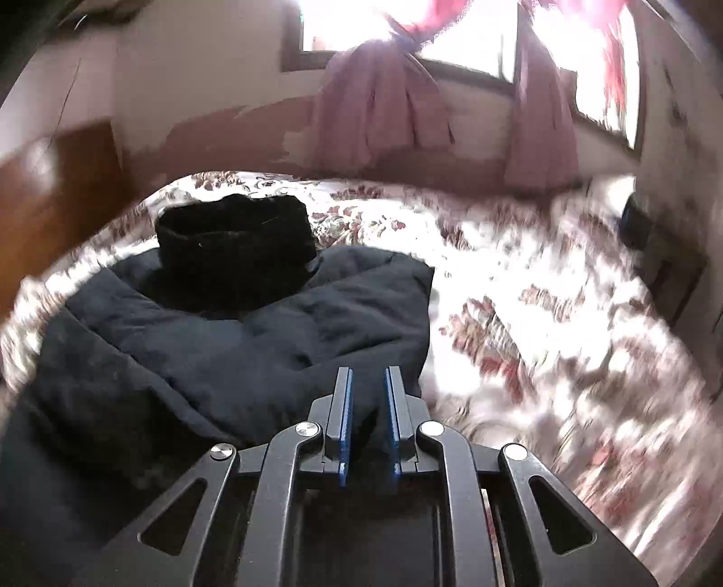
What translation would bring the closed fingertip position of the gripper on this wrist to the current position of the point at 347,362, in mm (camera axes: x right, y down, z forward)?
(-12, 6, 78)

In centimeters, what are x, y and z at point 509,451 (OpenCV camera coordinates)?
(4.2, 4.1, 6.3)

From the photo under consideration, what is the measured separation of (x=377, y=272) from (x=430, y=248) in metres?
0.138

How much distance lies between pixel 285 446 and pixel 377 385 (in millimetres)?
125

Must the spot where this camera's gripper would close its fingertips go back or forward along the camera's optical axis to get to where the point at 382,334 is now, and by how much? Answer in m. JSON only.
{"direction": "forward", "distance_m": 0.097}

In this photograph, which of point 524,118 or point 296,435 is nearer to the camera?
point 296,435

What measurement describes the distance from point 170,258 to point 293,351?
0.239 metres

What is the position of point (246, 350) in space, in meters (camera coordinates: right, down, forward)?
(-0.101, 0.038, 0.227)

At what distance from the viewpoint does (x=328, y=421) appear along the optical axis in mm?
81

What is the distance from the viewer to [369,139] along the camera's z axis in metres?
0.857

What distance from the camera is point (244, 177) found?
72.1 centimetres

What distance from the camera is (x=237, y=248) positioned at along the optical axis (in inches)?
11.77

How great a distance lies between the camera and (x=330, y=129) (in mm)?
830

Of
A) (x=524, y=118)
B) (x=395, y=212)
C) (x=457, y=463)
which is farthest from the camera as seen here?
(x=524, y=118)

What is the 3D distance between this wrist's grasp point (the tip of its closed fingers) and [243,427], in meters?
0.106

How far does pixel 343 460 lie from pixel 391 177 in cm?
106.5

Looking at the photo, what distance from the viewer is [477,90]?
0.751 m

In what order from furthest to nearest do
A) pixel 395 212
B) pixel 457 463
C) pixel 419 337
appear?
pixel 395 212, pixel 419 337, pixel 457 463

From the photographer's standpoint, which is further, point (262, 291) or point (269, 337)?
point (262, 291)

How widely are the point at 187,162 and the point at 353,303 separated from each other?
1175 mm

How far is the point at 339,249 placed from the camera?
336 millimetres

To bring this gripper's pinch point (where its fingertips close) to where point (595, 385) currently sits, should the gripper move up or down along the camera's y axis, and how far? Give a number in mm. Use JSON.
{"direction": "down", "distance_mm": 79}

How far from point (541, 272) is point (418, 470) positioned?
2.019ft

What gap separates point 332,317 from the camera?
0.248 meters

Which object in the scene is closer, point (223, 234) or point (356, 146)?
point (223, 234)

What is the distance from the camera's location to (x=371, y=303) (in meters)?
0.256

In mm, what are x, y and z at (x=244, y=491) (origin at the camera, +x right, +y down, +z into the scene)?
(-33, 52, 60)
